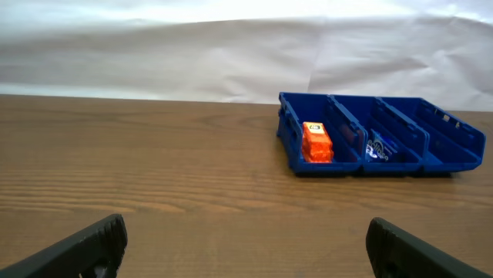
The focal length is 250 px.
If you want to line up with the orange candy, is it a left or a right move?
right

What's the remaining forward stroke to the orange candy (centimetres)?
29.0 centimetres

